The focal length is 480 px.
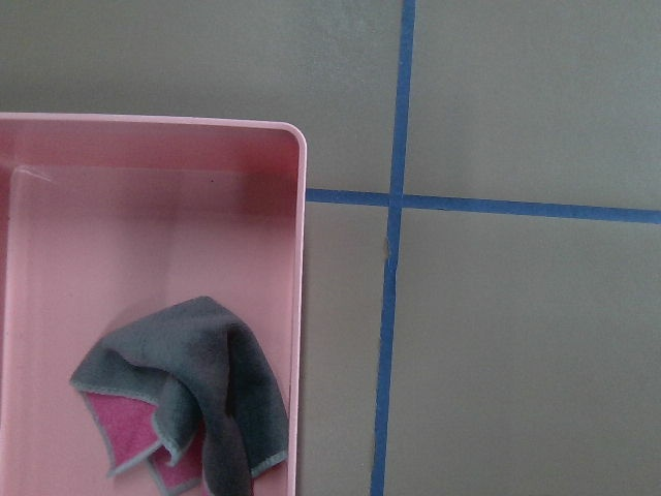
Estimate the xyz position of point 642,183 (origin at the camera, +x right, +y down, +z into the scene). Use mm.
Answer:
(246, -50, 376)

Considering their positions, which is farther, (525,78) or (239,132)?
(525,78)

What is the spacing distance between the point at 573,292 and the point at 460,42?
8.52 inches

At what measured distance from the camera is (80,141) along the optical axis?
0.31 meters

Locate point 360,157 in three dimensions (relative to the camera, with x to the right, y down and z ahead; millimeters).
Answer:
(23, -70, 375)

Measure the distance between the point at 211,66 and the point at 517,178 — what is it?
0.26 meters

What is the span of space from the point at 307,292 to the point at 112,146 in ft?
0.57

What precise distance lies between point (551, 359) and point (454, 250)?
0.11m

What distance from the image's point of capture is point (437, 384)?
37.1 centimetres

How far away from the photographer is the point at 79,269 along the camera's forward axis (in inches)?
14.55

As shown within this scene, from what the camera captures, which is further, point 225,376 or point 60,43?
point 60,43

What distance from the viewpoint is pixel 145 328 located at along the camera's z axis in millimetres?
337

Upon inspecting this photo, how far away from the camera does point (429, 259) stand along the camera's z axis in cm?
37.4

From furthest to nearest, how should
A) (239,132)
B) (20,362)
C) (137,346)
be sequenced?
(20,362) > (137,346) > (239,132)

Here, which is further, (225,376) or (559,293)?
(559,293)

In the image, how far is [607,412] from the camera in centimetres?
37.1

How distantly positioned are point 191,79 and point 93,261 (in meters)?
0.16

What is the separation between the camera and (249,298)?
1.217 ft

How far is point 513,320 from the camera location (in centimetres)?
37.3

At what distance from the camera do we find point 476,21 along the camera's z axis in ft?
1.24

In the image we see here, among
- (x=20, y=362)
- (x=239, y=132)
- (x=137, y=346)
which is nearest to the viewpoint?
(x=239, y=132)

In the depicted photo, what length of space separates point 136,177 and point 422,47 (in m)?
0.25

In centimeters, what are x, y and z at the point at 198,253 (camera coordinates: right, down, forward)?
(-10.3, 0.6, 37.1)
